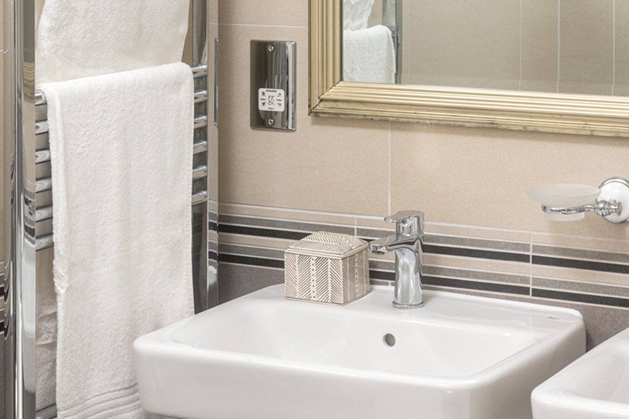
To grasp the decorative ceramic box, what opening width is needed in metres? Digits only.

0.10

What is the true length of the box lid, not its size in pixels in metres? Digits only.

0.11

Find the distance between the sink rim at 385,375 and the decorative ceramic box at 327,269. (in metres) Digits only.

0.31

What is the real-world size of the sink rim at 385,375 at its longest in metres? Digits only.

0.54

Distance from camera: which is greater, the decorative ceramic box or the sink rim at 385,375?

decorative ceramic box

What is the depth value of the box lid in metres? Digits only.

1.88

